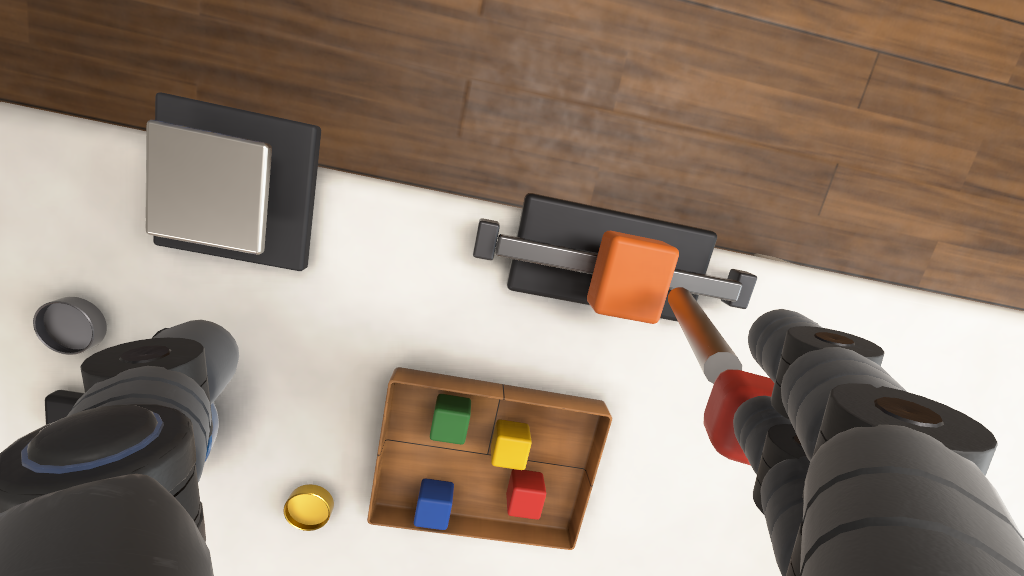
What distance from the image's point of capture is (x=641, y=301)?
0.405m

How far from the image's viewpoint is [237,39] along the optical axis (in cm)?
111.3

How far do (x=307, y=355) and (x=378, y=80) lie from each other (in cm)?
87.2

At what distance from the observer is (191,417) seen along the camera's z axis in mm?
101

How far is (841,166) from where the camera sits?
1.270 metres

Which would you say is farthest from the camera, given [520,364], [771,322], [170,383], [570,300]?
[520,364]

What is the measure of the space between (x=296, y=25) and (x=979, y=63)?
5.611 feet

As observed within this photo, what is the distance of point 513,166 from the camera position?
1.224 m

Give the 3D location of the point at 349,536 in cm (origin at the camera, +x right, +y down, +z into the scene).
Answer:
(-19.6, 29.9, 57.1)

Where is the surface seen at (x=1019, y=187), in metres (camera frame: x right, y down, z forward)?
(1.405, -0.278, 1.312)

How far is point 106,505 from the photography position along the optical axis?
0.218 ft

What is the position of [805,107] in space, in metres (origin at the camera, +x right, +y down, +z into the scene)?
(0.758, -0.466, 1.224)

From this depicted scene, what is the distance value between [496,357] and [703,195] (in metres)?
0.975

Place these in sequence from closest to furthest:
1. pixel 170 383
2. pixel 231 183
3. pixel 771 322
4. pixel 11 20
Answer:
pixel 170 383
pixel 771 322
pixel 231 183
pixel 11 20

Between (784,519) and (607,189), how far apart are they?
1.201m

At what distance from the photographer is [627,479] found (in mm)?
571

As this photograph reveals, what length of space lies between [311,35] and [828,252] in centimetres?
146.6

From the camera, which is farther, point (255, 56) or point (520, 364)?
point (255, 56)

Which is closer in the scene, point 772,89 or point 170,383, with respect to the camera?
point 170,383

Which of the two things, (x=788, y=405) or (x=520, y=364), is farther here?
(x=520, y=364)

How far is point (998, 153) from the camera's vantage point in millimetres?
1284

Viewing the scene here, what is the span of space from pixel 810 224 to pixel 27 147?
154.1 cm

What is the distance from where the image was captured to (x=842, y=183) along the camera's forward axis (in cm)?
128.2
